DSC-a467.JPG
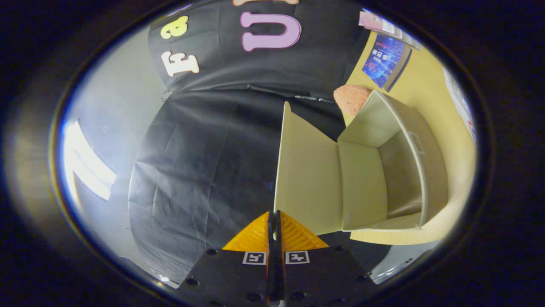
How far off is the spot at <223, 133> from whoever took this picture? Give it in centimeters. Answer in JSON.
{"estimate_cm": 68}
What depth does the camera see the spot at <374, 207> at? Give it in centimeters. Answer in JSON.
{"estimate_cm": 25}
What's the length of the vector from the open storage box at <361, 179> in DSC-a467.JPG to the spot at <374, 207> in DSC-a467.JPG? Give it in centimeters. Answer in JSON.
{"estimate_cm": 9}
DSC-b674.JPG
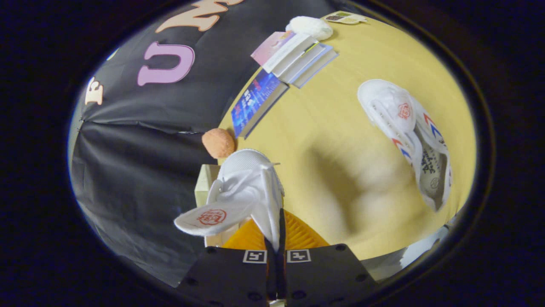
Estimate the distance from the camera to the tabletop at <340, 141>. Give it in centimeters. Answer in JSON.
{"estimate_cm": 25}
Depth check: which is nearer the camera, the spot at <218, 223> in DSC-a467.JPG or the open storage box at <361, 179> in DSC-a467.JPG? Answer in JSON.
{"estimate": "open storage box at <361, 179> in DSC-a467.JPG"}
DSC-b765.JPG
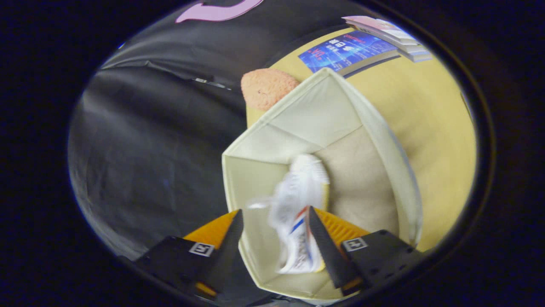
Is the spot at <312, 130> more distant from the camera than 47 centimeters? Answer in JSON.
{"estimate": false}
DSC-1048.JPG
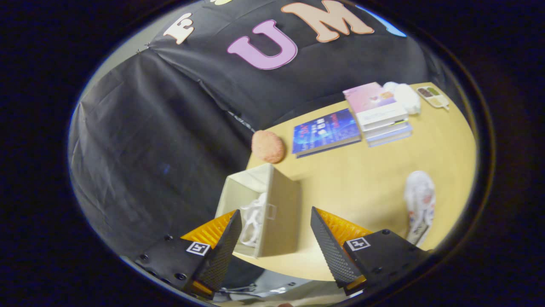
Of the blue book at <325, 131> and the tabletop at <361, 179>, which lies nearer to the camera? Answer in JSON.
{"estimate": "tabletop"}
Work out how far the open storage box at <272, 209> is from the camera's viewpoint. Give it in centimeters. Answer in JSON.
{"estimate_cm": 31}
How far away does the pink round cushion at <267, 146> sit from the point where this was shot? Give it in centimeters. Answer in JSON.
{"estimate_cm": 59}
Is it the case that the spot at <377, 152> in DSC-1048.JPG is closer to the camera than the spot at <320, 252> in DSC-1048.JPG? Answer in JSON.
{"estimate": false}
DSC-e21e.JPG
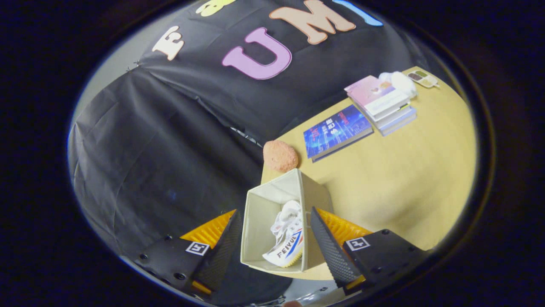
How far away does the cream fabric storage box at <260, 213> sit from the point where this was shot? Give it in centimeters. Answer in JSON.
{"estimate_cm": 39}
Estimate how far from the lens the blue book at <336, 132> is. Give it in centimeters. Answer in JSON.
{"estimate_cm": 47}
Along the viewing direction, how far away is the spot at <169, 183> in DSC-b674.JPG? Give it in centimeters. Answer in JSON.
{"estimate_cm": 58}
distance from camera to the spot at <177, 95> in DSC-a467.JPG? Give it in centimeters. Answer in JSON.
{"estimate_cm": 79}
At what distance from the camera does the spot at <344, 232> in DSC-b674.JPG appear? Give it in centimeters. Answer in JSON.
{"estimate_cm": 21}
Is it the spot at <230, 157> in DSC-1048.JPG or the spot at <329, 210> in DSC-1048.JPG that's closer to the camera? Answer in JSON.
{"estimate": "spot at <329, 210> in DSC-1048.JPG"}
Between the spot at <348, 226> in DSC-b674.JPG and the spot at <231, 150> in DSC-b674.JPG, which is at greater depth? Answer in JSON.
{"estimate": "spot at <231, 150> in DSC-b674.JPG"}
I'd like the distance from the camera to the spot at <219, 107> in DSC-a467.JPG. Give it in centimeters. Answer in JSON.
{"estimate_cm": 75}
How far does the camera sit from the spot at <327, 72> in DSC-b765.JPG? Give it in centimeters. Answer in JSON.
{"estimate_cm": 10}
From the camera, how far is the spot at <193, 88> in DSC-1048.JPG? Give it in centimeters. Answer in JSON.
{"estimate_cm": 64}
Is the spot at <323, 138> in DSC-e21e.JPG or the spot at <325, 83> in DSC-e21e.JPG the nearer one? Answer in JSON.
{"estimate": "spot at <323, 138> in DSC-e21e.JPG"}
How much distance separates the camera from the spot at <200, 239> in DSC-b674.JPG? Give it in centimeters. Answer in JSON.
{"estimate_cm": 52}
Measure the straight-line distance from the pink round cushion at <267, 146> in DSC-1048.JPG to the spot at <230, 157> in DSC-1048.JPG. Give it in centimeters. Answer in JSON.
{"estimate_cm": 34}
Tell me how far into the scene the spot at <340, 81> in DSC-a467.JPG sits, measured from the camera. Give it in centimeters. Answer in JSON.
{"estimate_cm": 64}
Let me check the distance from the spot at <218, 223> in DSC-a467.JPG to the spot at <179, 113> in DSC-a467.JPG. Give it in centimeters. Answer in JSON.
{"estimate_cm": 80}
